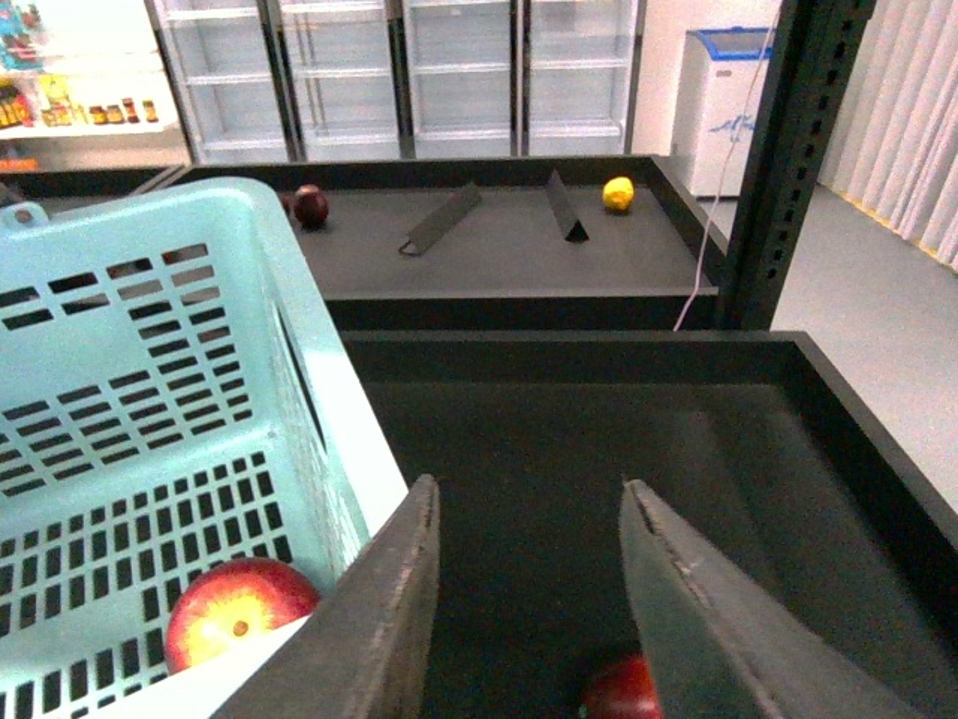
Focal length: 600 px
Depth-wise, along the approach, the basket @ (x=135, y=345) lies in front of the fingers by 24.5 centimeters.
The fingertips will meet the apple after a gripper-frame move of 12.6 centimeters to the left, 17.6 centimeters down and 11.5 centimeters forward.
The side of the gripper that the basket is on is the left.
